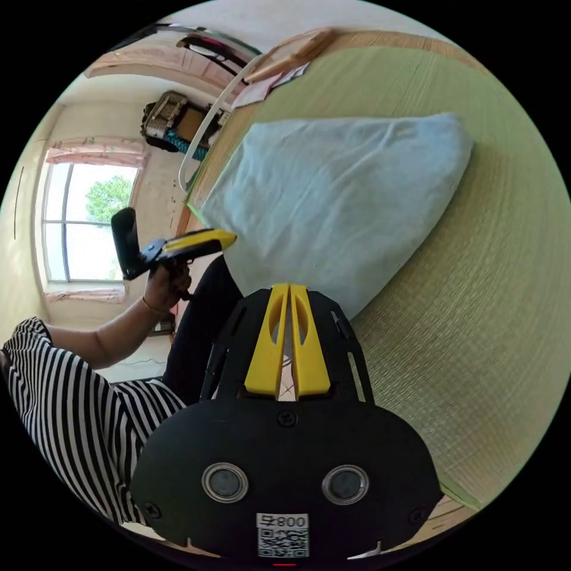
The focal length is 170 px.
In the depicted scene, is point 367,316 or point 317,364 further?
point 367,316

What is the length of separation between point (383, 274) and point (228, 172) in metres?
0.413

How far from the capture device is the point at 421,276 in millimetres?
149

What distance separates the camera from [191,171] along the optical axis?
2.235 metres

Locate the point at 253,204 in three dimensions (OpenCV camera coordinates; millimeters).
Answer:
(-60, -154, 274)

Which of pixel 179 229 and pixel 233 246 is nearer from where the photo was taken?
pixel 233 246

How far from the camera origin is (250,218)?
0.277 m

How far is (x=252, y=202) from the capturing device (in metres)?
0.276

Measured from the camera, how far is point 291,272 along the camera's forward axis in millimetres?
226

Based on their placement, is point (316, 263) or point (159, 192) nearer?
point (316, 263)

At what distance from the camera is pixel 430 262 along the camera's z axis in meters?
0.142

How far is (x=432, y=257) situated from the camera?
0.461 ft

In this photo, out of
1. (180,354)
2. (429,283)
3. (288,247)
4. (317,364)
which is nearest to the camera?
(317,364)

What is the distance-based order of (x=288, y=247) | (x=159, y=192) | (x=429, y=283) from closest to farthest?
(x=429, y=283) → (x=288, y=247) → (x=159, y=192)

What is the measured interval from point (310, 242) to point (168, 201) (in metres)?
3.524

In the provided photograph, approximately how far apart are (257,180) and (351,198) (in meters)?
0.189

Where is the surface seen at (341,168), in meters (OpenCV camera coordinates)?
(0.069, -0.154, 0.172)

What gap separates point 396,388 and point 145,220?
385.7cm

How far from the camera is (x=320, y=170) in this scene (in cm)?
18.8

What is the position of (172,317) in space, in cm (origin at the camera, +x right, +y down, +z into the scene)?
(-282.3, 65.6, 351.9)

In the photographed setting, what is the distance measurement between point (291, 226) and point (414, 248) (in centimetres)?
15.7

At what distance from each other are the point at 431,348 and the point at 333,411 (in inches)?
6.58

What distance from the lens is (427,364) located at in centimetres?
13.3
